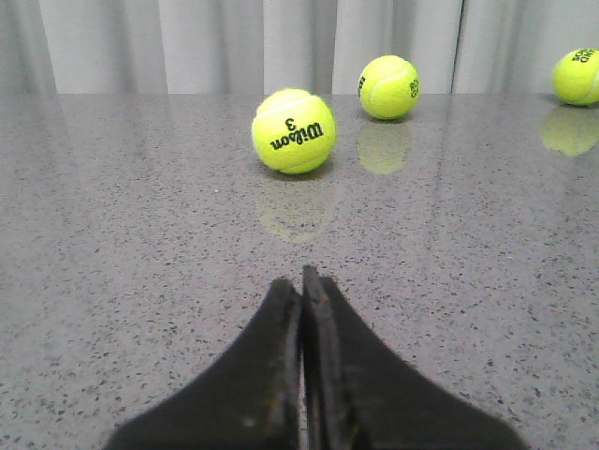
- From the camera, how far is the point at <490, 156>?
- From where the picture was taken, the point at <490, 156> is about 429mm away.
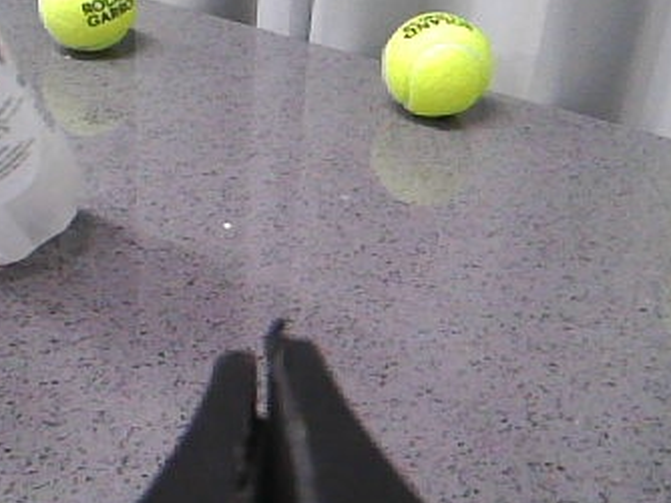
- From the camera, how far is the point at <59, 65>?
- From where the picture was taken, the point at <59, 65> is about 645mm away.
